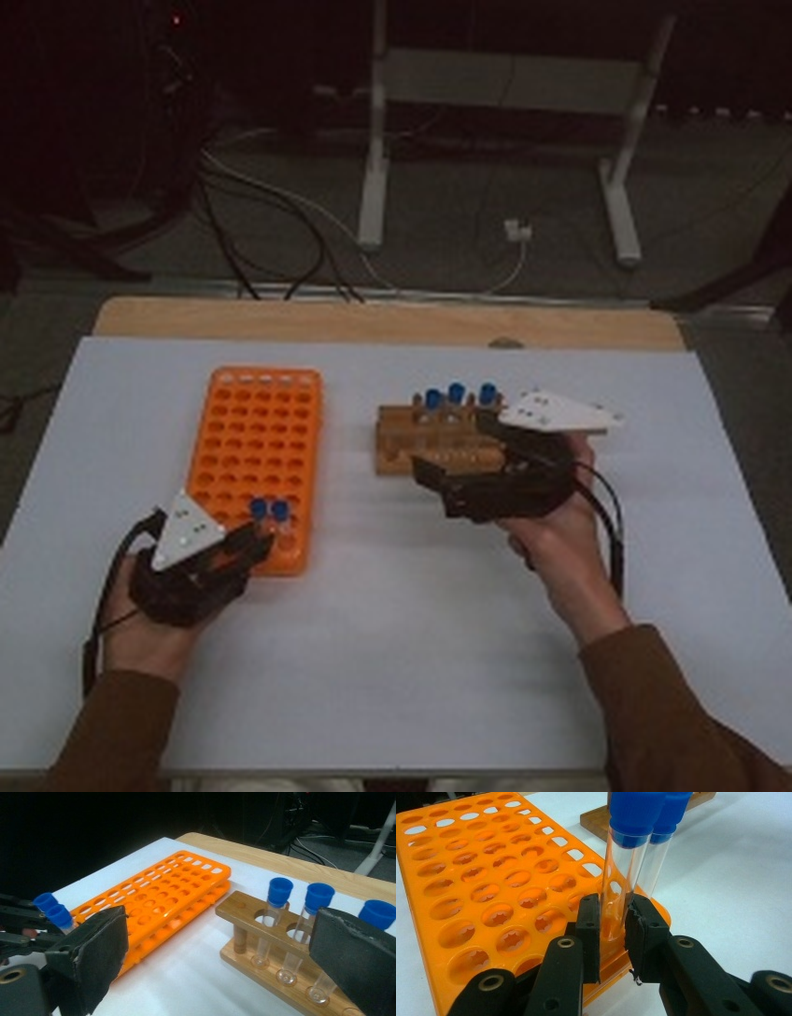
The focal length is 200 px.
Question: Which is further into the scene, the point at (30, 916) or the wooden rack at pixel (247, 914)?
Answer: The point at (30, 916)

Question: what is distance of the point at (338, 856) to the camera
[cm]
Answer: 149.4 centimeters

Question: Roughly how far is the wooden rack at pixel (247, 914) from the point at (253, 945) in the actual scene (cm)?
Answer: 7.2 centimeters

